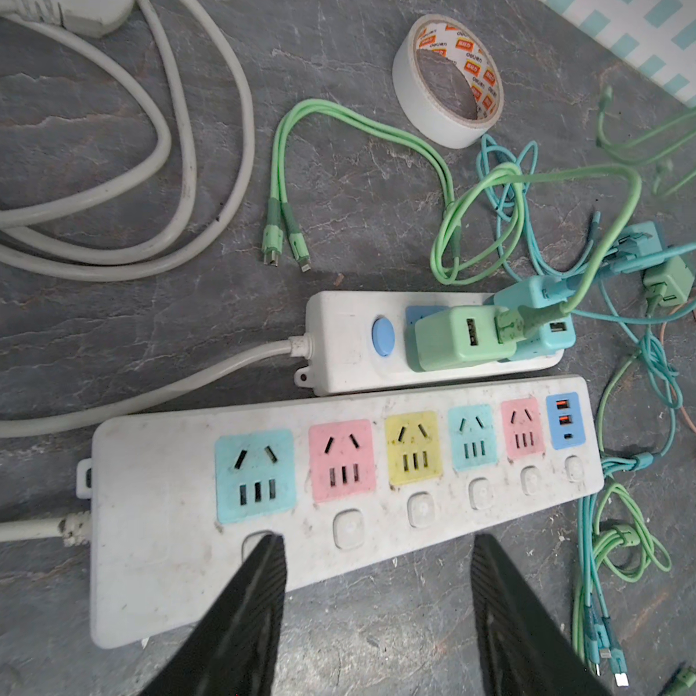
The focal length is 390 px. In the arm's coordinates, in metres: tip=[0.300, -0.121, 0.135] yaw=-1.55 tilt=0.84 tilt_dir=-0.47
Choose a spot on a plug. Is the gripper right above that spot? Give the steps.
Plug: pixel (459, 339)
Going straight down, the gripper lands at: (279, 506)
Error right in the picture ≈ 0.069 m
Error up in the picture ≈ 0.069 m
Picture right, in the arm's axes = (cos(yaw), sin(yaw)) = (cos(-1.55), sin(-1.55)) = (0.021, -1.000)
Picture up, in the arm's axes = (-sin(yaw), cos(yaw)) = (1.000, 0.021)
Move = error right × picture right + error up × picture up = 0.069 × (0.021, -1.000) + 0.069 × (1.000, 0.021) = (0.070, -0.068) m
Goal = tip + move = (0.300, -0.121) + (0.070, -0.068) = (0.370, -0.189) m
Distance to move = √(0.070² + (-0.068)²) = 0.098 m
Lined up (within 0.02 m)? 0.098 ≥ 0.02, so no
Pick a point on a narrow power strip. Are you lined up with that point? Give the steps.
Narrow power strip: pixel (366, 474)
Going straight down, the gripper lands at: (279, 506)
Error right in the picture ≈ 0.042 m
Error up in the picture ≈ 0.010 m
Picture right, in the arm's axes = (cos(yaw), sin(yaw)) = (cos(-1.55), sin(-1.55)) = (0.021, -1.000)
Picture up, in the arm's axes = (-sin(yaw), cos(yaw)) = (1.000, 0.021)
Move = error right × picture right + error up × picture up = 0.042 × (0.021, -1.000) + 0.010 × (1.000, 0.021) = (0.011, -0.042) m
Goal = tip + move = (0.300, -0.121) + (0.011, -0.042) = (0.311, -0.163) m
Distance to move = √(0.011² + (-0.042)²) = 0.043 m
Lined up (within 0.02 m)? 0.043 ≥ 0.02, so no
